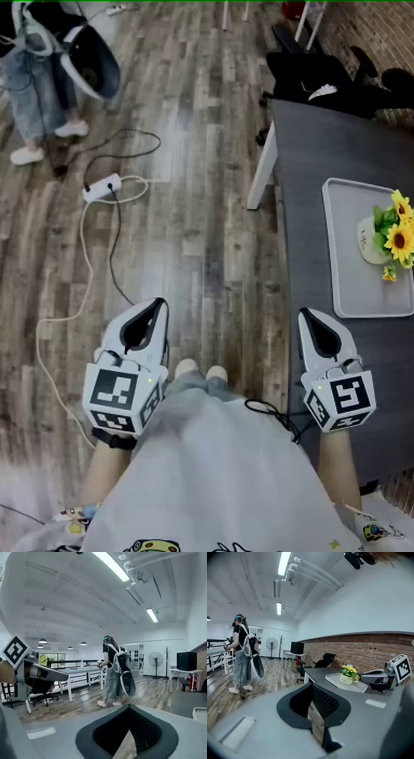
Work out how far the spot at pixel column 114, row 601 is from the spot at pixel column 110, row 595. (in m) 0.40 meters or so.
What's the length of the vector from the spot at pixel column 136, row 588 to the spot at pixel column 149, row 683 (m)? Just about 3.32 meters.
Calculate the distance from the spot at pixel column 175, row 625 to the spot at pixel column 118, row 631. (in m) I get 3.14 meters.
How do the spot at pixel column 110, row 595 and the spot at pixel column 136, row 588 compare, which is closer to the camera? It looks like the spot at pixel column 136, row 588 is nearer.
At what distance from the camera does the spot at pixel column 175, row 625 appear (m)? Looks like 2.90 meters.
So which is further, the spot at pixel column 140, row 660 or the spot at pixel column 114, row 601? The spot at pixel column 140, row 660 is more distant.
